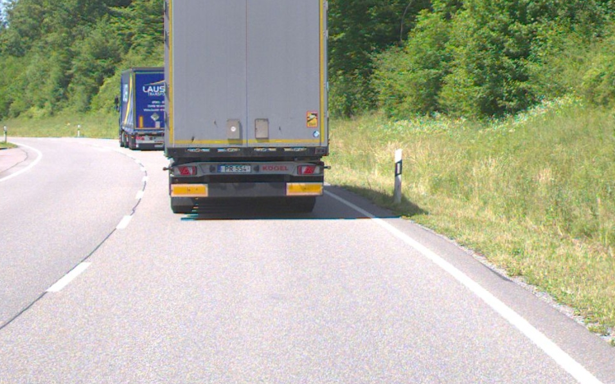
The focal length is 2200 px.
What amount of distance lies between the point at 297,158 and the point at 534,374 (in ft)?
76.2

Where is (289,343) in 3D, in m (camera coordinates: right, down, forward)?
(-0.13, 1.05, 15.39)

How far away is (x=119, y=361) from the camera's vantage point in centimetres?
1437

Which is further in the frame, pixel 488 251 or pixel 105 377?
pixel 488 251

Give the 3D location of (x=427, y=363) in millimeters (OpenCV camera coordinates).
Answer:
(772, 1101, 14182)

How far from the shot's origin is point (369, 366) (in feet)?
45.6

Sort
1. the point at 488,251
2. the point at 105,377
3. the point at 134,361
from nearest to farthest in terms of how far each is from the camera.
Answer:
the point at 105,377
the point at 134,361
the point at 488,251

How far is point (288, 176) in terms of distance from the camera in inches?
1377

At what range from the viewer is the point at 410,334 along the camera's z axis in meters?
15.9

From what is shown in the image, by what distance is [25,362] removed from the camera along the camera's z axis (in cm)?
1426

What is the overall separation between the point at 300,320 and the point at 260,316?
492 millimetres

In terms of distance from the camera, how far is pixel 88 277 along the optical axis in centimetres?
2197

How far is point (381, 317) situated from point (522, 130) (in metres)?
41.7

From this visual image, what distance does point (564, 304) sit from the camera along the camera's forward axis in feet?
61.2

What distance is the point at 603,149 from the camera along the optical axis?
1737 inches

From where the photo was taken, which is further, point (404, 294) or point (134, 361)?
point (404, 294)

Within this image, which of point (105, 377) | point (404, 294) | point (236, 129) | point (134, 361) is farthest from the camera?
point (236, 129)

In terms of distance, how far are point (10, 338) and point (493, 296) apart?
199 inches

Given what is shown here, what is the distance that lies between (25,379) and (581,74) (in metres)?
49.8

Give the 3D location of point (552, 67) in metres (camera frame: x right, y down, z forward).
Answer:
(7.22, -3.67, 64.73)

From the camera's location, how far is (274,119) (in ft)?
110

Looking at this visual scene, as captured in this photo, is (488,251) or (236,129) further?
(236,129)

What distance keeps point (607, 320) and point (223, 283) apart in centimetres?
514
